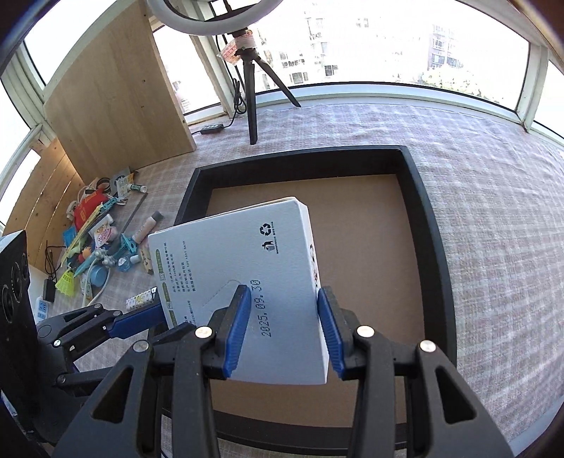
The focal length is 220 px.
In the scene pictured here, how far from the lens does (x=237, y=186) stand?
13.17 inches

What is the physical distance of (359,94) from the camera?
15.66 inches

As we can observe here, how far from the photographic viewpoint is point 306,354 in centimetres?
11.8

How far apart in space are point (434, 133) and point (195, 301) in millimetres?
458

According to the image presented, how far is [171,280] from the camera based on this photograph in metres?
0.14

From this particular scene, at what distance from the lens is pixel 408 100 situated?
1.218 ft

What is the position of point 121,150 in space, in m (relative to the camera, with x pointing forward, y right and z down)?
(0.428, -0.430, -0.226)

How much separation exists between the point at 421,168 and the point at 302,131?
22.2 centimetres

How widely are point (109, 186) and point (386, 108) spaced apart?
0.72 m

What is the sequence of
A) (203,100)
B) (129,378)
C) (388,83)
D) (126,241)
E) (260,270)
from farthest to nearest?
(203,100) > (388,83) > (126,241) > (260,270) > (129,378)

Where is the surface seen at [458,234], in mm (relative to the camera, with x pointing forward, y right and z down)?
(217, 230, 0)

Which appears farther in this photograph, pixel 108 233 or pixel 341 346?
pixel 108 233

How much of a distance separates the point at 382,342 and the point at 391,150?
260 millimetres

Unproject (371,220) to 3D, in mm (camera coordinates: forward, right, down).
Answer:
(255, 111, -18)

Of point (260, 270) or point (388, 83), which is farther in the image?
point (388, 83)

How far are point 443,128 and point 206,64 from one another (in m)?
0.51

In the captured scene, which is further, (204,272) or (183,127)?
(183,127)

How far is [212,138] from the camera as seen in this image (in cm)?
43.8

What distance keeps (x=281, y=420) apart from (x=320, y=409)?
0.142 feet

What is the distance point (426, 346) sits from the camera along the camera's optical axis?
64 mm

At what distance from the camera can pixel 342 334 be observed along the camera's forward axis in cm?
7.8

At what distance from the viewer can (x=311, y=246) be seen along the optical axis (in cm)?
11.9

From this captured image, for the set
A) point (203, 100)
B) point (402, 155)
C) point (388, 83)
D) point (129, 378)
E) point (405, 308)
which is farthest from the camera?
point (203, 100)
